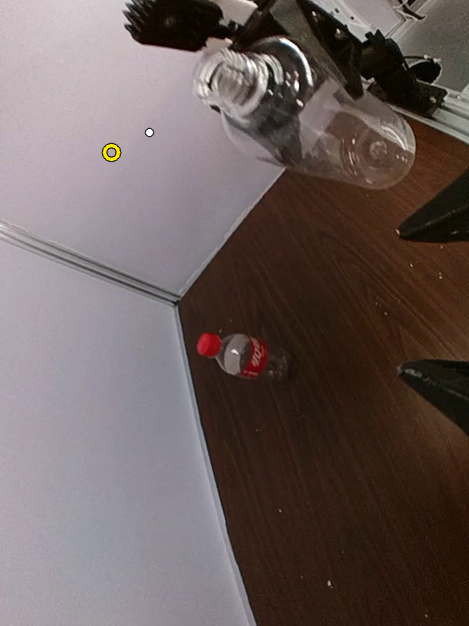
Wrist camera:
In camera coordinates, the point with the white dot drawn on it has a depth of 0.630 m.
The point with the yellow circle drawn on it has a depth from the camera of 0.638 m.
